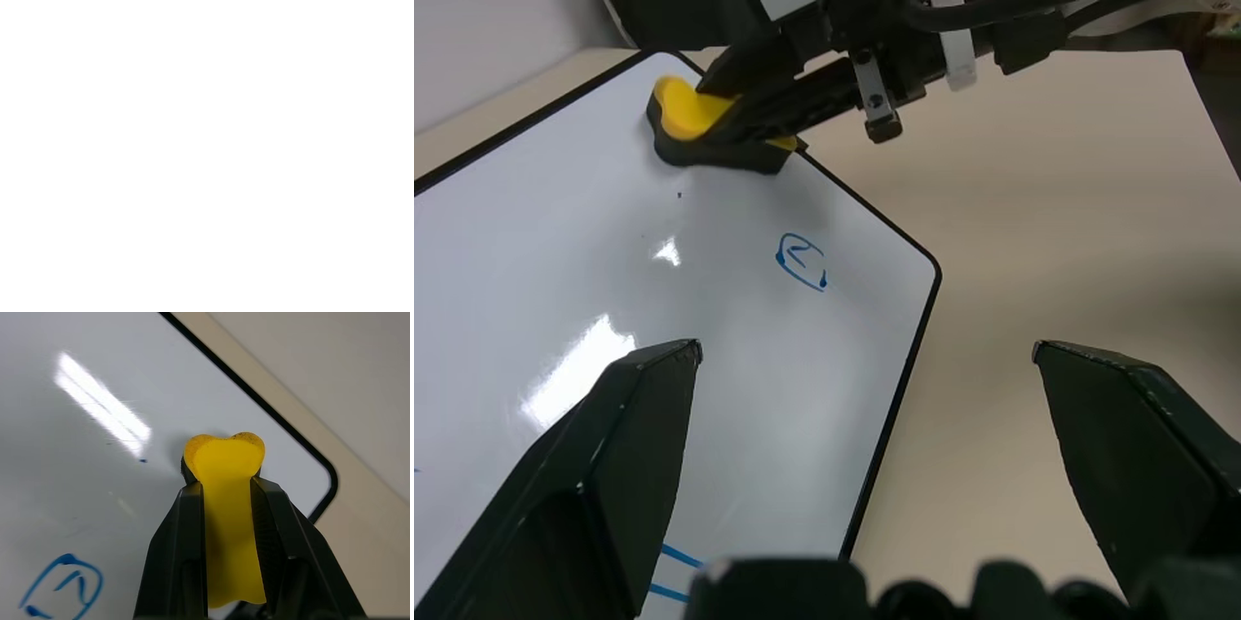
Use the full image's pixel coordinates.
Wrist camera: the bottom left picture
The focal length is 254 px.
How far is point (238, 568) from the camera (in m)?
0.094
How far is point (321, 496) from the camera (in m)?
0.136
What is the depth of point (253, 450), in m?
0.107
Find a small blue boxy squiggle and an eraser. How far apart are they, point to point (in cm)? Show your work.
Small blue boxy squiggle: at (61, 585), depth ≈ 11.7 cm
Eraser: at (224, 504), depth ≈ 10.0 cm
Gap in the image plane ≈ 8.5 cm
Depth gap = 11.7 − 10.0 = 1.7 cm
Total distance = √(gap in the image plane² + depth gap²) = √(8.5² + 1.7²) = 8.7 cm
